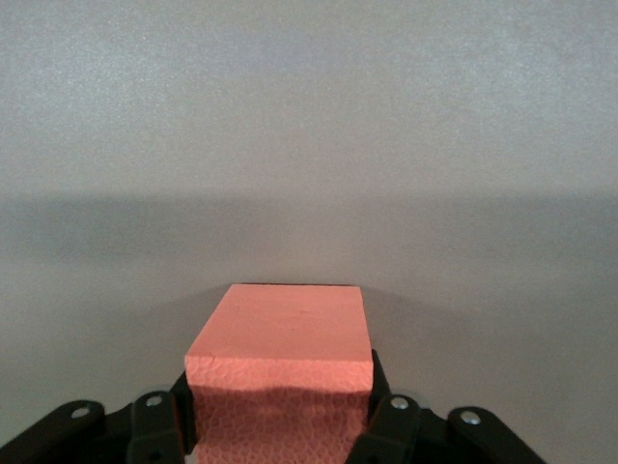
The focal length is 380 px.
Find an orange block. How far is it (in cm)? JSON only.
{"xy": [280, 366], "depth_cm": 11.6}
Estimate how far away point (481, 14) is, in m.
0.14
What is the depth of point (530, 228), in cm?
16.5
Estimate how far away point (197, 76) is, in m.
0.16
